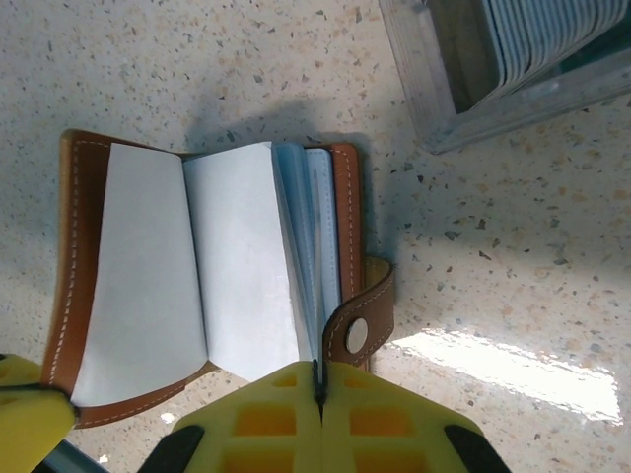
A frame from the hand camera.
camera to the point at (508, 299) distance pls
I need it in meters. Approximately 0.12 m
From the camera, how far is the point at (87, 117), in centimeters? Approximately 21 cm
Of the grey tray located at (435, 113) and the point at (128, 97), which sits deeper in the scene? The point at (128, 97)
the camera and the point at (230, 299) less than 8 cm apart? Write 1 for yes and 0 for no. 0
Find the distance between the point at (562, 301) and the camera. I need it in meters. Approximately 0.11 m
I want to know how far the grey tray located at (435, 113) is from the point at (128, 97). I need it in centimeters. Approximately 15 cm
